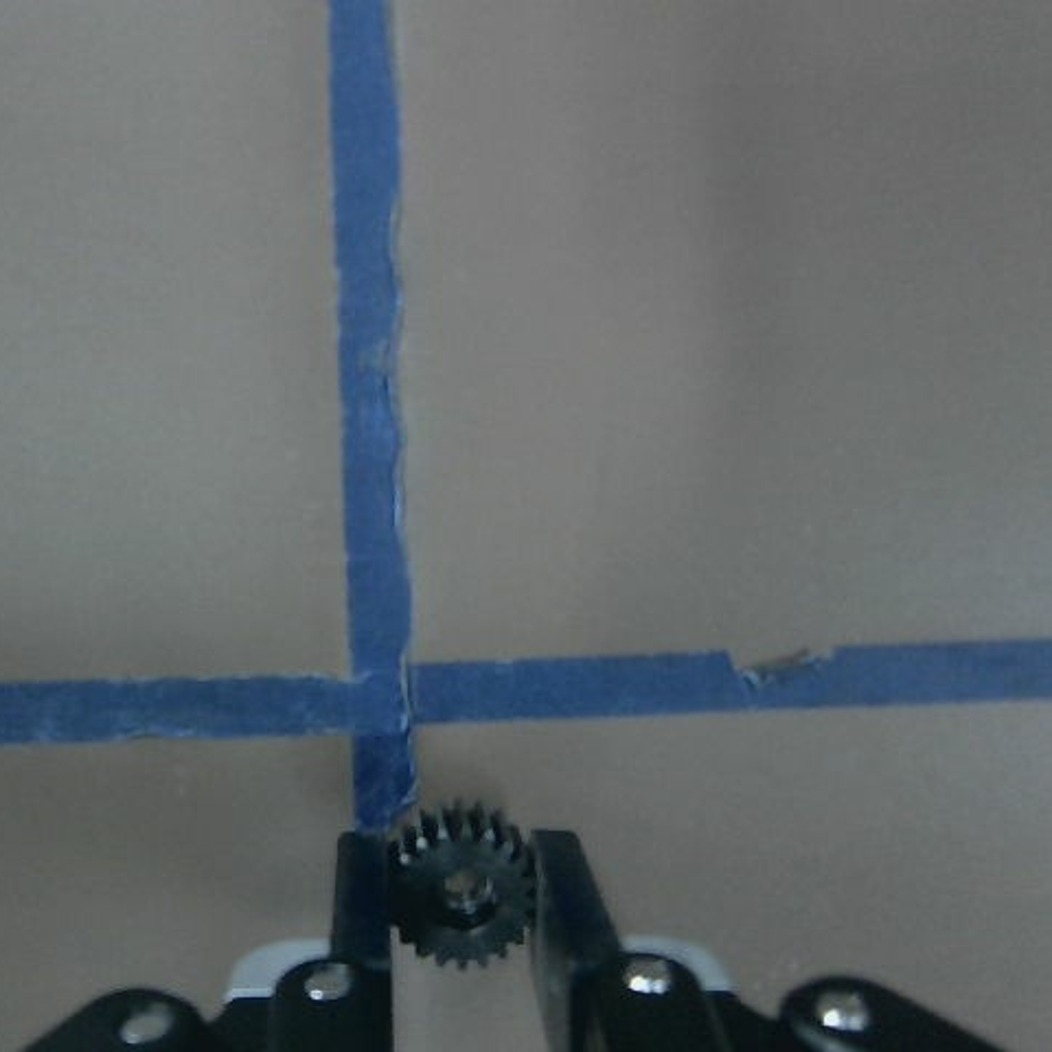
Can you estimate how wide the small black bearing gear actually is in millimetres? A rough figure will do.
20 mm
